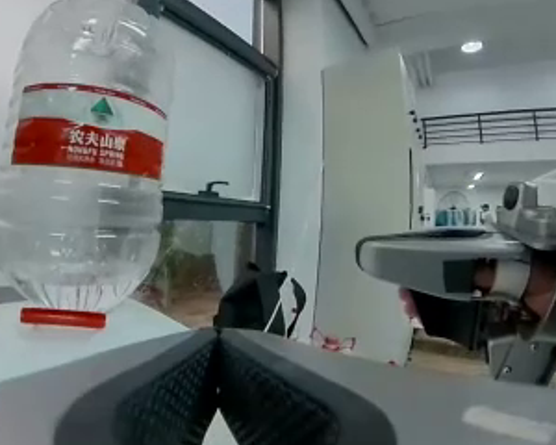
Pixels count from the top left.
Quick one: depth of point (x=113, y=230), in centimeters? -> 28.5 cm
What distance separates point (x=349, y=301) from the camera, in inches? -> 49.9 in
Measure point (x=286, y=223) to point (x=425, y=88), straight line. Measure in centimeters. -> 588.7 cm
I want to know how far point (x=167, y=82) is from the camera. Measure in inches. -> 13.6 in
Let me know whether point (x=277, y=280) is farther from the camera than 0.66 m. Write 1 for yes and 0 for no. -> 1
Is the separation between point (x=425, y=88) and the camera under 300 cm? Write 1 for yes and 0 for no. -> 0
